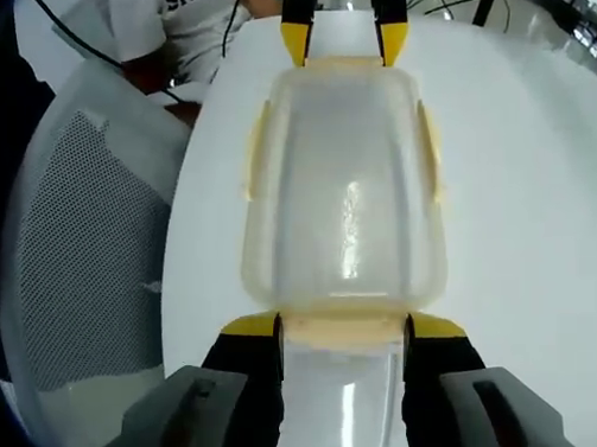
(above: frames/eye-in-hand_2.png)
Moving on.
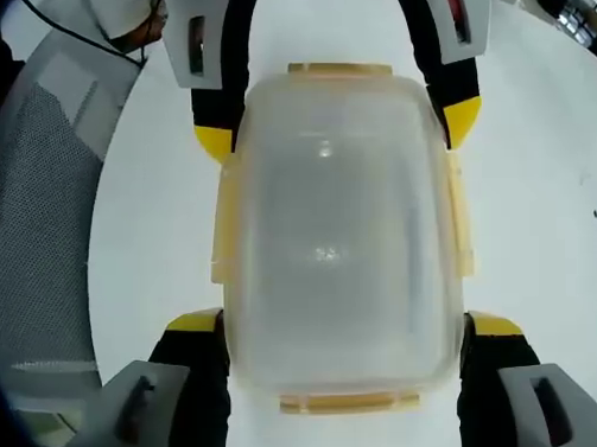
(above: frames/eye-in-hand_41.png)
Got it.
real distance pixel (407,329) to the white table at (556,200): 8 inches.
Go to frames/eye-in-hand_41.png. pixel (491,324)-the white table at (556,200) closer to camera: Pixel (491,324).
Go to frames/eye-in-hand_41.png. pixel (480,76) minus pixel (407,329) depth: 2 inches.
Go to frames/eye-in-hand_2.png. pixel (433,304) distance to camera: 7 inches.
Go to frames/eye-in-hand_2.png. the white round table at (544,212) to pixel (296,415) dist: 12 inches.
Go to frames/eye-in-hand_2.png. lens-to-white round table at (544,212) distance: 7 inches.
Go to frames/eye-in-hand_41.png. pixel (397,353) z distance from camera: 5 inches.
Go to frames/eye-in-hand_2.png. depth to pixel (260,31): 13 inches.
